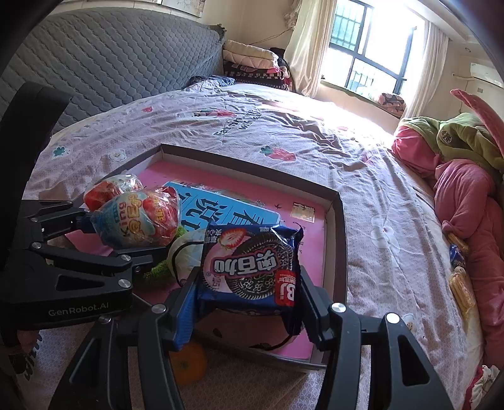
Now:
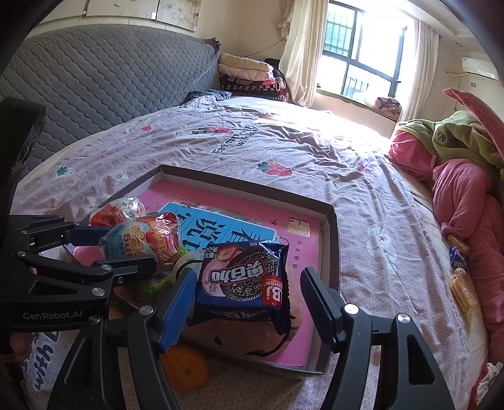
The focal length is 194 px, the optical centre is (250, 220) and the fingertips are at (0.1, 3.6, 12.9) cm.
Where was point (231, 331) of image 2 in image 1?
[233, 323]
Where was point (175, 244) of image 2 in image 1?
[174, 217]
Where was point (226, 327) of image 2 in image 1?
[227, 319]
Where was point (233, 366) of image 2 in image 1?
[232, 357]
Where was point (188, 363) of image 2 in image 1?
[185, 355]
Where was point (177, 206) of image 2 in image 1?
[177, 186]
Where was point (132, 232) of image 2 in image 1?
[128, 200]
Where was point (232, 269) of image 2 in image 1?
[239, 258]
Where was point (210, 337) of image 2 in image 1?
[209, 329]
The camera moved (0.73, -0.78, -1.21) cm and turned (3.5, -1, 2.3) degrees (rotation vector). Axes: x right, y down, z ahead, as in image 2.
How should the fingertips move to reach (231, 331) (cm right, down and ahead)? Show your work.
In image 1: (233, 323)
Lens distortion: too large to triangulate
Estimated depth: about 11.4 cm
Right of the camera: about -1.2 cm
Down from the camera: about 7.4 cm
From the fingertips = (right, down, depth) - fingertips = (-1.2, 7.4, 11.4) - (0.1, 3.6, 12.9) = (-1.3, 3.8, -1.5) cm
Between the fingers? no
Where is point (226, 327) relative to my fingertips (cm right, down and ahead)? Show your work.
In image 1: (227, 319)
Lens distortion: too large to triangulate
Estimated depth: about 11.5 cm
Right of the camera: about -1.6 cm
Down from the camera: about 7.1 cm
From the fingertips = (right, down, depth) - fingertips = (-1.6, 7.1, 11.5) - (0.1, 3.6, 12.9) = (-1.7, 3.5, -1.4) cm
Between the fingers? no
